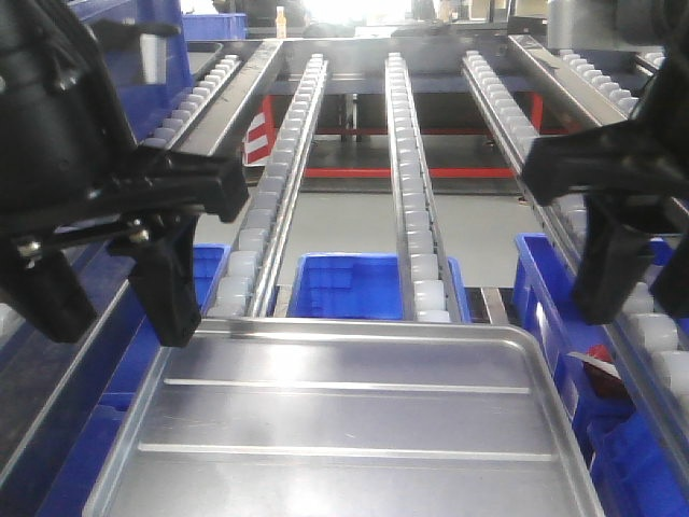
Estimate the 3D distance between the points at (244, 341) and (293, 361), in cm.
3.8
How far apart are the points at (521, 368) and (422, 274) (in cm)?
12.0
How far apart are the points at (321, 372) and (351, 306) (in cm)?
82.3
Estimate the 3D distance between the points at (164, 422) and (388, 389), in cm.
12.9
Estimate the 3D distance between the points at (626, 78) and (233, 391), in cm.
103.8
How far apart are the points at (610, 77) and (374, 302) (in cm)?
65.0
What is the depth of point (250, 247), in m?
0.465
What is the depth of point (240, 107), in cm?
72.5
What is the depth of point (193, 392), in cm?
31.5
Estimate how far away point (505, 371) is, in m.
0.328
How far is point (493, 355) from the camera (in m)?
0.339
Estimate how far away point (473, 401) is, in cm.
31.1
